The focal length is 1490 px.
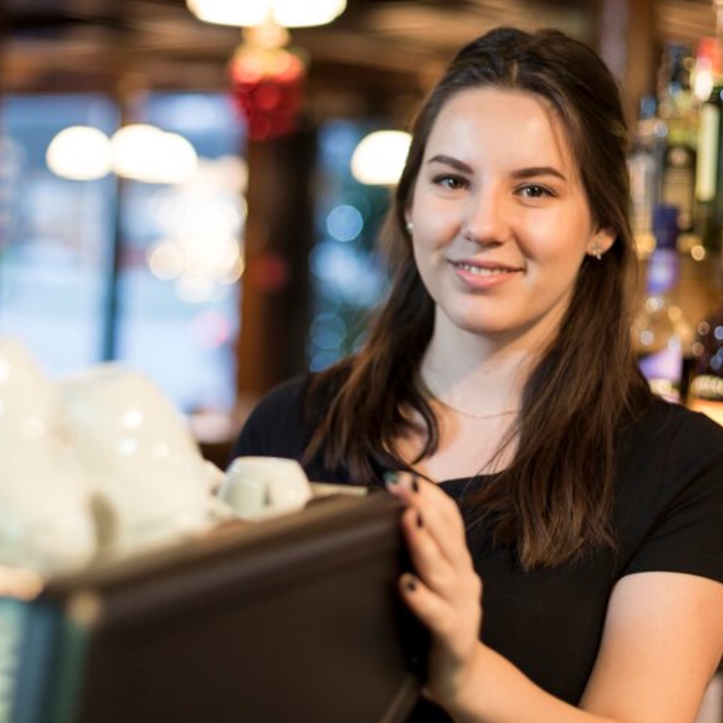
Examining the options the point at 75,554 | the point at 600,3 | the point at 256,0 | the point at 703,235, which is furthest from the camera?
the point at 600,3

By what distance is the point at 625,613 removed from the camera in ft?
4.42

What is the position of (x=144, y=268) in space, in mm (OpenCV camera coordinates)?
(-1533, -660, 10614)

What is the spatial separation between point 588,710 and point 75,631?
0.81 metres

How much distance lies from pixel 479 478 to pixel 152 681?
2.93ft

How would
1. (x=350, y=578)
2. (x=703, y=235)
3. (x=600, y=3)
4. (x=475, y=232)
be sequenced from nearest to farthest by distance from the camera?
1. (x=350, y=578)
2. (x=475, y=232)
3. (x=703, y=235)
4. (x=600, y=3)

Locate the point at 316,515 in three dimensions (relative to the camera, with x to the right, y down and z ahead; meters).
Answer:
(-0.02, 0.08, 0.76)

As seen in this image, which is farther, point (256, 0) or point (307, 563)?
point (256, 0)

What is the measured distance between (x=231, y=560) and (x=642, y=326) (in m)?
1.58

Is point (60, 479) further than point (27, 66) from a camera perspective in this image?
No

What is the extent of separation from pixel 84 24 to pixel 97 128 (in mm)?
1867

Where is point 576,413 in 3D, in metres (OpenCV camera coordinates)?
(0.22, 0.05, 1.49)

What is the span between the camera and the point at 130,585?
22.9 inches

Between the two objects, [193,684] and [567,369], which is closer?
[193,684]

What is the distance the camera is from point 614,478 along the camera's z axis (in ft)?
4.74

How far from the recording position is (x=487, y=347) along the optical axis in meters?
1.57

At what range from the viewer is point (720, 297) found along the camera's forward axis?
2.11 m

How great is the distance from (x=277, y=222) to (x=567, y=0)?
4.20 metres

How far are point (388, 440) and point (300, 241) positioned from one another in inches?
347

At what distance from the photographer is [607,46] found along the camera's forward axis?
529 cm

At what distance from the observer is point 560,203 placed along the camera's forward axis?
146cm

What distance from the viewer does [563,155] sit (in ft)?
4.82

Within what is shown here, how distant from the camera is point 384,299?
1764 mm
